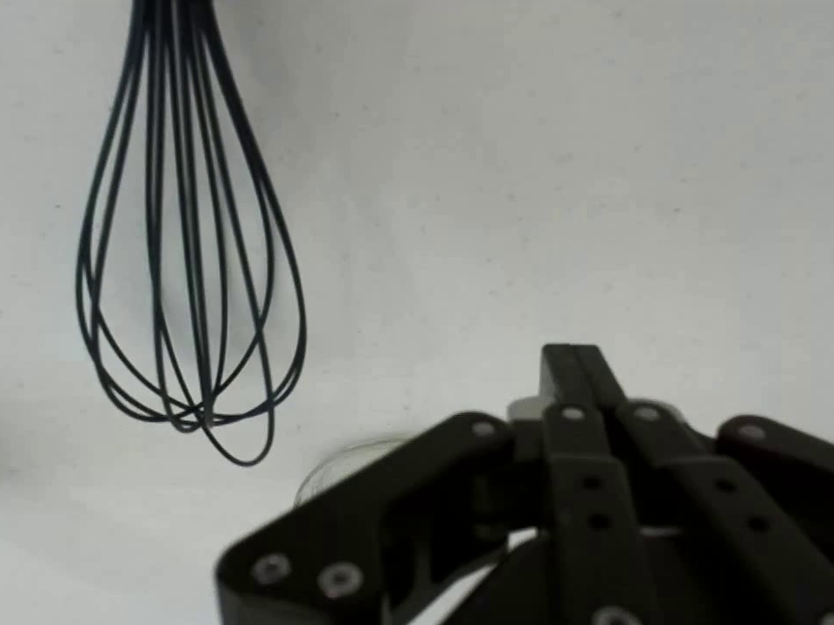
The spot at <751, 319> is 0.00m above the table.
